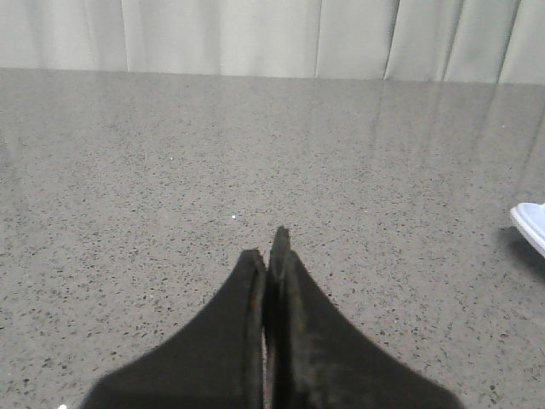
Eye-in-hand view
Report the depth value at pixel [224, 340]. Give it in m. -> 0.071
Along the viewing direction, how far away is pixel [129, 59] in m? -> 0.700
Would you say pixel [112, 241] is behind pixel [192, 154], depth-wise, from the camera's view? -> no
